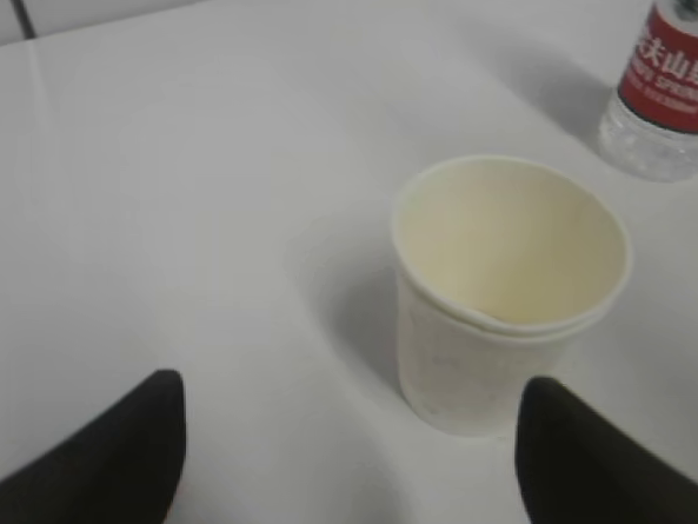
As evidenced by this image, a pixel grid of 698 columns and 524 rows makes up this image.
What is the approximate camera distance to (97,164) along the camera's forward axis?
0.994 feet

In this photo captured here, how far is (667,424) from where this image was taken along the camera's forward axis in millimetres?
212

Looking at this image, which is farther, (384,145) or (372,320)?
(384,145)

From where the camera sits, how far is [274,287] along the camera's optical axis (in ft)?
0.822

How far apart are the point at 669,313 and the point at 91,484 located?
23.8 cm

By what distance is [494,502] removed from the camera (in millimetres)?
192

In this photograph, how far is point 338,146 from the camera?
1.052 feet

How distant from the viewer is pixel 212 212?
28.1 cm

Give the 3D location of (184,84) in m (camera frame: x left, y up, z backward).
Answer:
(0.103, 0.111, -0.359)

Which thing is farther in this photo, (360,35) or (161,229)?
(360,35)

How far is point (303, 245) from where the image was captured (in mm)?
268

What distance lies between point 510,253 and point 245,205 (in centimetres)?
13.6

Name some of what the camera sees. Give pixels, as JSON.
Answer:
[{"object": "cup", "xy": [504, 293]}]

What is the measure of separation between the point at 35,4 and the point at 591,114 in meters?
0.384

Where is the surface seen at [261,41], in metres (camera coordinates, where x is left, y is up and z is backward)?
(0.060, 0.153, -0.399)

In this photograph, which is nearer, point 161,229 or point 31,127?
point 161,229

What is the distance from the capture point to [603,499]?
8.7 cm

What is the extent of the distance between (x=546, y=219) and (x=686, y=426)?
0.096 metres
